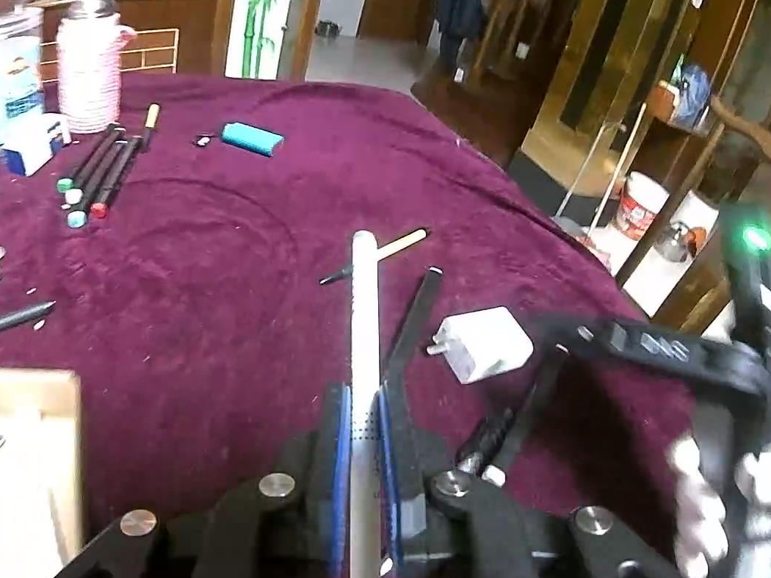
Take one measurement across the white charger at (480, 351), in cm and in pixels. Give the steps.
Actual size ≈ 5.0 cm
Edges: (468, 312), (489, 377)
Size in pixels = sqrt((489 - 468)^2 + (377 - 312)^2) = 68 px
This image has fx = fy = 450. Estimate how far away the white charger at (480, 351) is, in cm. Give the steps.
Depth = focal length * actual size / size in pixels = 450 * 5.0 / 68 = 33.1 cm
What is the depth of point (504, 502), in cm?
7.2
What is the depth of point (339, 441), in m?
0.10
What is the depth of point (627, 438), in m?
0.30
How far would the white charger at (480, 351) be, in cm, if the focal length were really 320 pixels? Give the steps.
Depth = focal length * actual size / size in pixels = 320 * 5.0 / 68 = 23.5 cm
